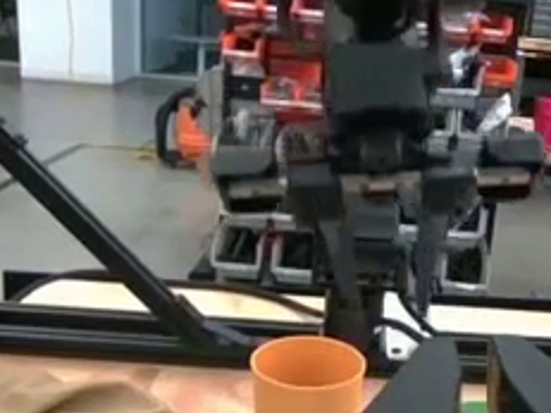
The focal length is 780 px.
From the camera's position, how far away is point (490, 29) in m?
2.132

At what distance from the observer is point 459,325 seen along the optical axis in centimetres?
79.2

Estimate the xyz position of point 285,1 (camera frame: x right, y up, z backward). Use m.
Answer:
(0.038, 0.586, -2.242)

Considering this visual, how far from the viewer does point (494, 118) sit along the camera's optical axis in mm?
2132

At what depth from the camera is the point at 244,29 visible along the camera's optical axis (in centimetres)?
234.8

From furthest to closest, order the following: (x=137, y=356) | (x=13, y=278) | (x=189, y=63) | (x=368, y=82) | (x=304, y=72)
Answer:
(x=189, y=63)
(x=304, y=72)
(x=13, y=278)
(x=137, y=356)
(x=368, y=82)

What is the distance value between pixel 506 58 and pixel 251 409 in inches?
69.31

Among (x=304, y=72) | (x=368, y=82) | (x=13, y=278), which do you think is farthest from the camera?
(x=304, y=72)

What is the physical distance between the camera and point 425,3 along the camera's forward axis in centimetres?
41.7

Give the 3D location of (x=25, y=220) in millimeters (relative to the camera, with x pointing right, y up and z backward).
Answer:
(-1069, -67, -3553)

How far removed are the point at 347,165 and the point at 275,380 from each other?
0.527 ft

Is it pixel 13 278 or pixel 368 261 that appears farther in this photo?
pixel 13 278

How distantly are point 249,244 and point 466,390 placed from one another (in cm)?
172.9

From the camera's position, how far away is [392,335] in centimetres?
74.0

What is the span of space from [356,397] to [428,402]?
0.451 m

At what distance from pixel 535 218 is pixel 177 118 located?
2.029 m

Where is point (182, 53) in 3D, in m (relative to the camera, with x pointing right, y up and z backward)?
(-0.628, 1.081, -5.667)

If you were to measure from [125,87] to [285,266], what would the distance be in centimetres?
373.8

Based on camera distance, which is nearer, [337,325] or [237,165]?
[237,165]

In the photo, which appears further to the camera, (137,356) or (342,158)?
(137,356)

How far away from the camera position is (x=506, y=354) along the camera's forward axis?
0.093m

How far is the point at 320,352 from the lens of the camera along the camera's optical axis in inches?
21.80

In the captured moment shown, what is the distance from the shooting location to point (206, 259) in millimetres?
2573
